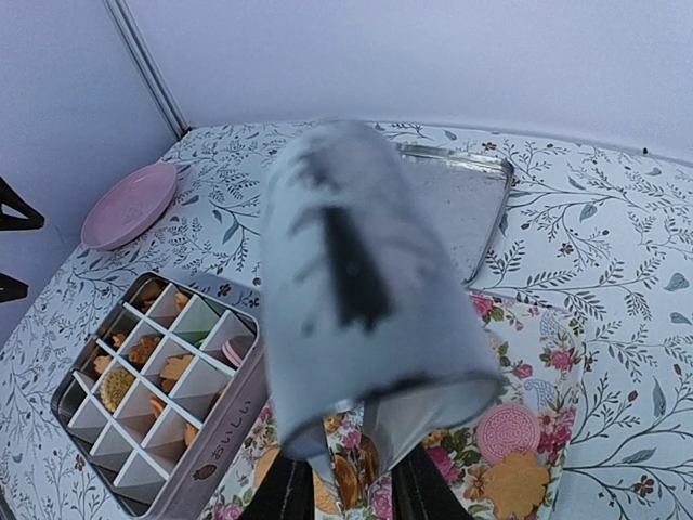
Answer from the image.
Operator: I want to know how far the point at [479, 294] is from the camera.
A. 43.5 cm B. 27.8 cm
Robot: B
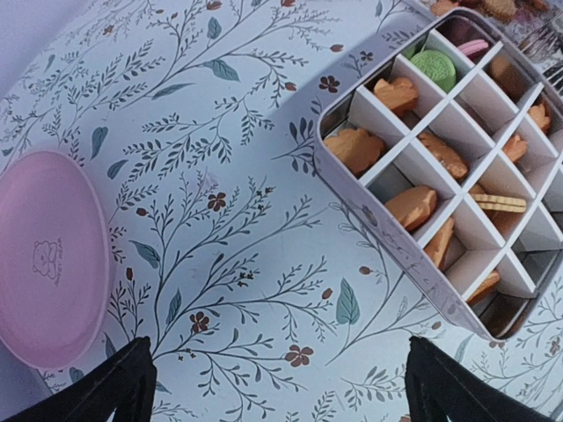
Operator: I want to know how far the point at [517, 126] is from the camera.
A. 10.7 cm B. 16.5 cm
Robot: B
